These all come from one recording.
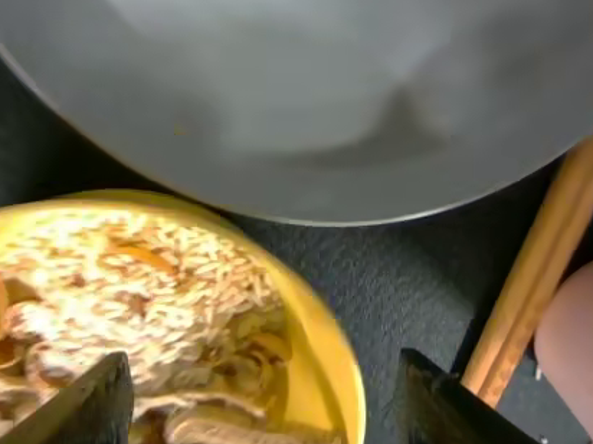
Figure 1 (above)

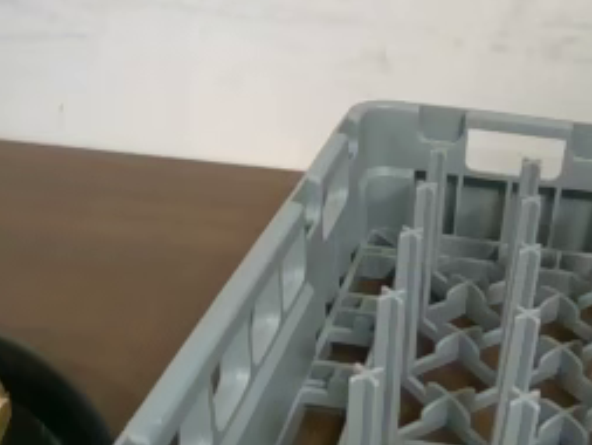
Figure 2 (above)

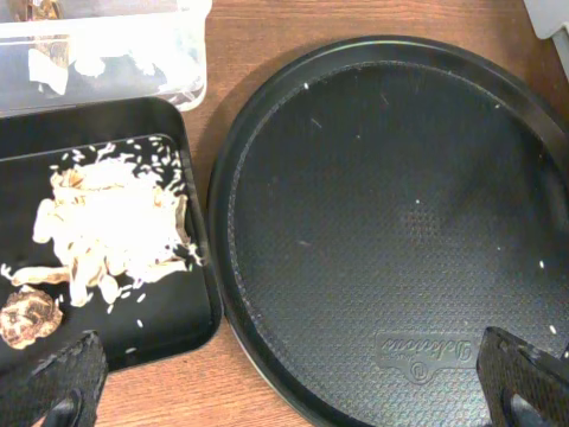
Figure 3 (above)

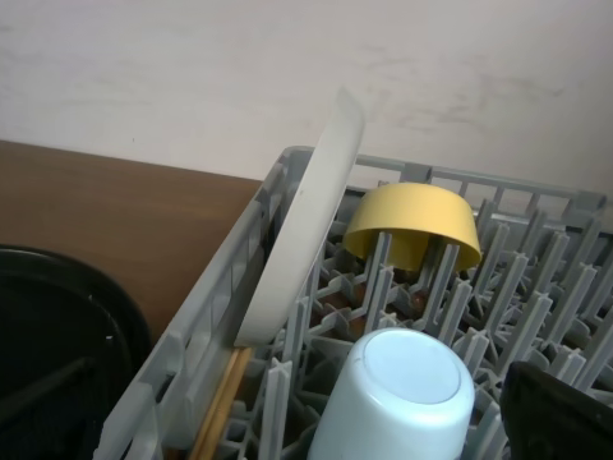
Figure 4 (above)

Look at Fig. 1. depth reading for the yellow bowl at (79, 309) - 13.0 cm
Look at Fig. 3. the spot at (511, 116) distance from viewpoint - 38.1 cm
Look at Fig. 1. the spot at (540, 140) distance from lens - 13.1 cm
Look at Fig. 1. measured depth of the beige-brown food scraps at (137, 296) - 13.1 cm
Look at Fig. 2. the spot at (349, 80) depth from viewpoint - 61.3 cm
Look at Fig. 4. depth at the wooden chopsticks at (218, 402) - 25.6 cm
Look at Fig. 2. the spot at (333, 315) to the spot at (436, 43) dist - 26.5 cm
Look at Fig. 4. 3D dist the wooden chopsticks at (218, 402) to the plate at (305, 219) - 12.8 cm
